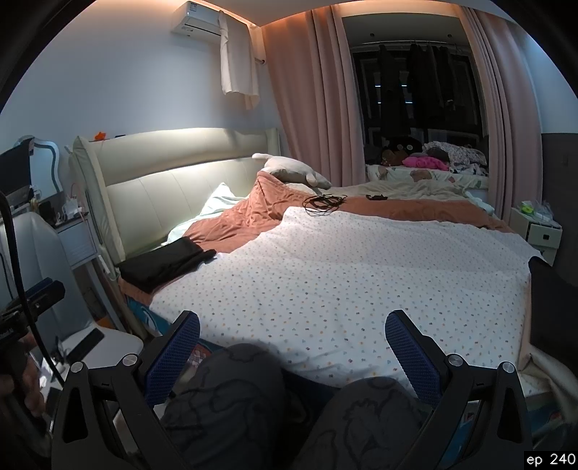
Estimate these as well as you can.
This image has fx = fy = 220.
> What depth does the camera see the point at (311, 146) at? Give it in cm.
About 192 cm
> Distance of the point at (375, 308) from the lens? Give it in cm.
About 43 cm
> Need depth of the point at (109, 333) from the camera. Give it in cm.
About 44 cm
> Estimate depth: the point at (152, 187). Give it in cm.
About 112 cm
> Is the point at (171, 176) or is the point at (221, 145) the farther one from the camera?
The point at (221, 145)
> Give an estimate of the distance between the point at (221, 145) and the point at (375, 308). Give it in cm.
About 167 cm
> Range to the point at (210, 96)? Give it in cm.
About 152 cm
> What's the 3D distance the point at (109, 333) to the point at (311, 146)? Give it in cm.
About 204 cm
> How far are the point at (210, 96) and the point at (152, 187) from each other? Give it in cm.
About 106 cm
